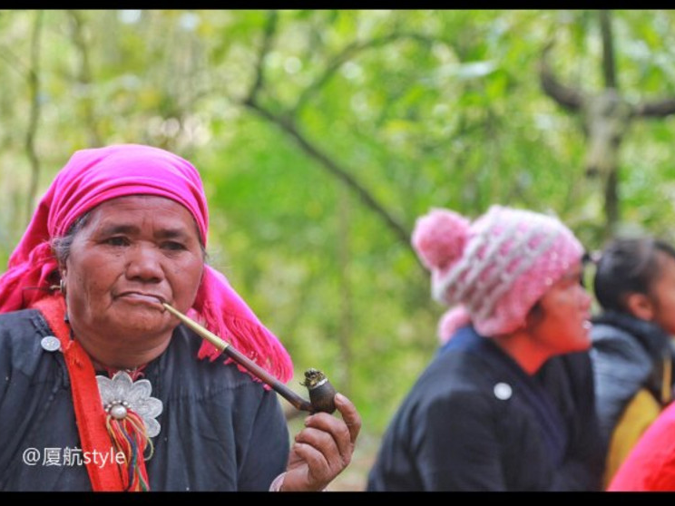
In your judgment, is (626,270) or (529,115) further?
(529,115)

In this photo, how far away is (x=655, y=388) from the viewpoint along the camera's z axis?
7.13 metres

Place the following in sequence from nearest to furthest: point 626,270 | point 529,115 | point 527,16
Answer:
point 626,270
point 527,16
point 529,115

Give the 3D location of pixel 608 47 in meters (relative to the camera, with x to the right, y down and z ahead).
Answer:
(1.36, -1.03, 10.12)

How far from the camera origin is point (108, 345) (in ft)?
10.5

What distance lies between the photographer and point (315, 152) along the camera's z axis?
11.3 m

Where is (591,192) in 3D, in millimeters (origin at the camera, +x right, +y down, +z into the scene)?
(1283, -305, 10169)

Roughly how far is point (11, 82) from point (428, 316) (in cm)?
528

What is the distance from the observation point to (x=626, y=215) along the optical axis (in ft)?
33.6

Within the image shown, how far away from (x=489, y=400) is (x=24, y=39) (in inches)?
175

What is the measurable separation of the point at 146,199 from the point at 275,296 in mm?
11586

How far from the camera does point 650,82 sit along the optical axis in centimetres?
933

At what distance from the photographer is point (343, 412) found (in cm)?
296

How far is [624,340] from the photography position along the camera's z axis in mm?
7348

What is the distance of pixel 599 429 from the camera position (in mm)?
6816

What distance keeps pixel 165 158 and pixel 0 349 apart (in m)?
0.41

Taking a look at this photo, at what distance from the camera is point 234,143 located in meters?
13.3

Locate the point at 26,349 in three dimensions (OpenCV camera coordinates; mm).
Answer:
(-500, 155, 3229)

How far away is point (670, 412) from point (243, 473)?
1254 mm

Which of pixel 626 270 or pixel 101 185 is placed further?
pixel 626 270

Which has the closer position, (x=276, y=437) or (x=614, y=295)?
(x=276, y=437)

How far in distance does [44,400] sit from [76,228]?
0.91 feet

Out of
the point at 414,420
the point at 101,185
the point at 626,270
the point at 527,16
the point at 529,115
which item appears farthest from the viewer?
the point at 529,115
